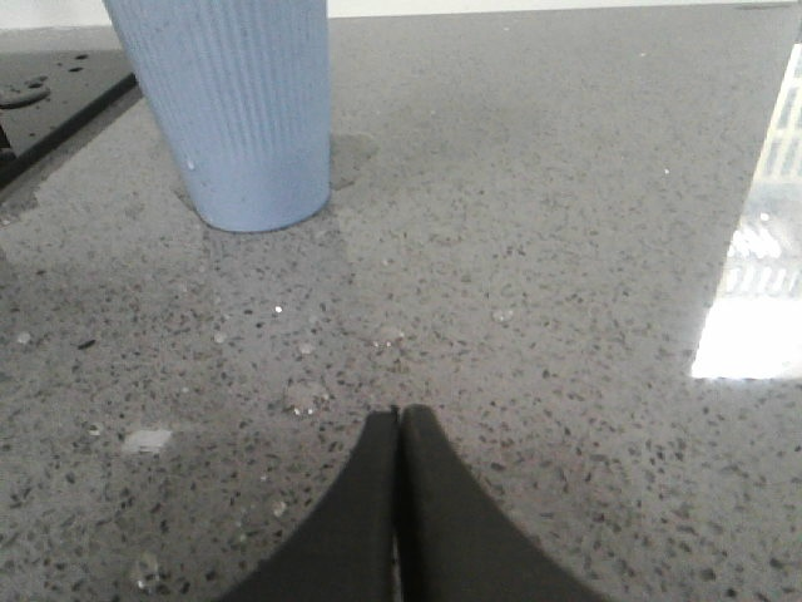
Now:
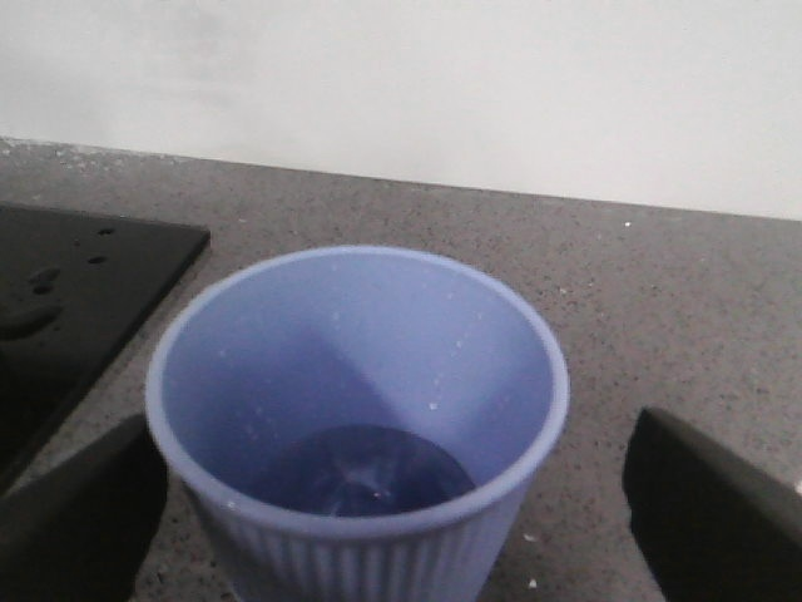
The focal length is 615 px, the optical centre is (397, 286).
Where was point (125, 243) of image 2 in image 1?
[96, 61]
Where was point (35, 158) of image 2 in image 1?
[22, 36]
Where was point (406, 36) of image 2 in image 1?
out of view
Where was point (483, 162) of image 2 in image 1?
out of view
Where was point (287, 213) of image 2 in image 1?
hidden
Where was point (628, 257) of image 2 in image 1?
[509, 36]
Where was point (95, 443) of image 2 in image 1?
on the gripper
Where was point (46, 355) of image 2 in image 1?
[40, 110]
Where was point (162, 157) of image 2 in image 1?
hidden
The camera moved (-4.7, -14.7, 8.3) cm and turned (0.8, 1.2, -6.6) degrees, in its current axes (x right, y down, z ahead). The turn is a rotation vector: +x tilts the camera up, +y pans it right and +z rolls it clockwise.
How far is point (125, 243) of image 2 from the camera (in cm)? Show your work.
In image 1: (96, 61)
Lens distortion: small
Without the rotation = (96, 61) rotated by (-0.8, -1.2, 6.6) degrees = (109, 35)
Shift in y = 35 - 243 = -208 px
Pixels from centre = 35 - 286 = -251 px
Depth = (focal length * move down - pixels from centre * move ahead) / shift = (615 * (-14.7) - (-251) * 8.3) / (-208) = (-9040.5 - (-2083.3)) / (-208) = -6957.2 / (-208) = 33.4 cm
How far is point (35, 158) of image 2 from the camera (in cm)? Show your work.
In image 1: (22, 36)
Lens distortion: small
Without the rotation = (22, 36) rotated by (-0.8, -1.2, 6.6) degrees = (38, 1)
Shift in y = 1 - 158 = -157 px
Pixels from centre = 1 - 286 = -285 px
Depth = (focal length * move down - pixels from centre * move ahead) / shift = (615 * (-14.7) - (-285) * 8.3) / (-157) = (-9040.5 - (-2365.5)) / (-157) = -6675 / (-157) = 42.5 cm
